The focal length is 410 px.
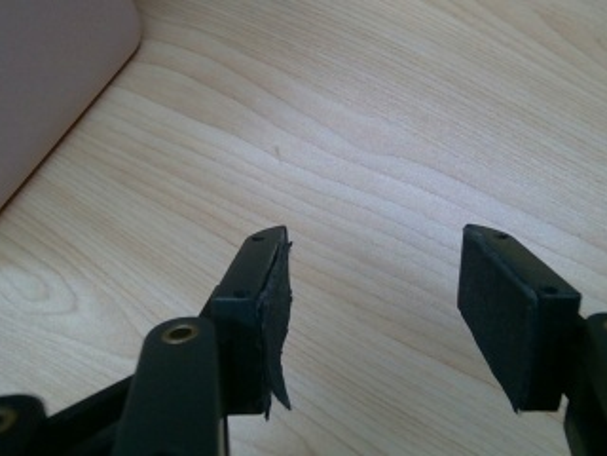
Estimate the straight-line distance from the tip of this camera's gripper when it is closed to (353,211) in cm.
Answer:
7.1

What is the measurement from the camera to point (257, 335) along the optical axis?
0.072 metres

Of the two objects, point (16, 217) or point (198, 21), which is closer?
point (16, 217)

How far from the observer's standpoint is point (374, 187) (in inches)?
7.21

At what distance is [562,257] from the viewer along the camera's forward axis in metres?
0.167

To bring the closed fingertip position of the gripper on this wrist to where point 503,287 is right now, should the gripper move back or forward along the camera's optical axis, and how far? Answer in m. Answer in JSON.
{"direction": "back", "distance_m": 0.034}

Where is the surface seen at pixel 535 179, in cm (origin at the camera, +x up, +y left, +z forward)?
(2.2, -10.5, 17.8)

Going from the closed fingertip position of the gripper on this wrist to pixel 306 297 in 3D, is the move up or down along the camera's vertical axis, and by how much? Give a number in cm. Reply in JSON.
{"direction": "down", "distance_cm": 2.2}

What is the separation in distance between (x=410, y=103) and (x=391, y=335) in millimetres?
108

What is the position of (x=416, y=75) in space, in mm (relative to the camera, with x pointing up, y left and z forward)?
(75, -56, 198)

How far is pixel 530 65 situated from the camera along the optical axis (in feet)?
0.636

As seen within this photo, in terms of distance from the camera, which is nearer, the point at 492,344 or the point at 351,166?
the point at 492,344

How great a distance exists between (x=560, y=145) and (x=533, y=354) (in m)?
0.151

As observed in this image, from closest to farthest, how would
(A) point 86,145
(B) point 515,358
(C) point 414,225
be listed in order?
(B) point 515,358 → (C) point 414,225 → (A) point 86,145

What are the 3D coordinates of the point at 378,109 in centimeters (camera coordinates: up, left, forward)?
(5.7, -3.6, 19.4)

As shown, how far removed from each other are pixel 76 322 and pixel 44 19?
118mm

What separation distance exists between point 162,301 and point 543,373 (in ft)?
0.486

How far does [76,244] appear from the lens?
7.39 inches

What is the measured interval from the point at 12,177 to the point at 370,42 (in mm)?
174

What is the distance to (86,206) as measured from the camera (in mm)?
192

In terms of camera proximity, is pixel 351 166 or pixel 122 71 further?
pixel 122 71

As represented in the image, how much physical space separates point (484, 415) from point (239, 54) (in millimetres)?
197

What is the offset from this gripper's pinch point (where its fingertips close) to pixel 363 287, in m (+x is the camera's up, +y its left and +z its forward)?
(-0.019, -0.006, 0.060)

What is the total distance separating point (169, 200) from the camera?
0.190 meters

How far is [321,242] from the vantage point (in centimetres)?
17.8

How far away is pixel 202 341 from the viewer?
67mm

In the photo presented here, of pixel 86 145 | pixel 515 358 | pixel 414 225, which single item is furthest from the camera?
pixel 86 145
